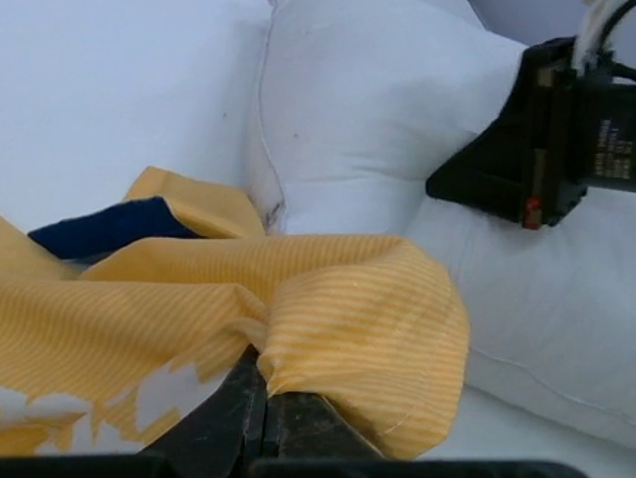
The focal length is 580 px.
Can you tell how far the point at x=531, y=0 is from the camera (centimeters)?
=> 81 centimeters
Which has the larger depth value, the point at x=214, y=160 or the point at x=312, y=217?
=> the point at x=214, y=160
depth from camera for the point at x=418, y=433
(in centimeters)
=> 12 centimeters
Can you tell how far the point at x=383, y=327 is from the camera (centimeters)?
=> 13 centimeters
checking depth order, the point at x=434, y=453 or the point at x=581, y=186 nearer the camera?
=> the point at x=581, y=186
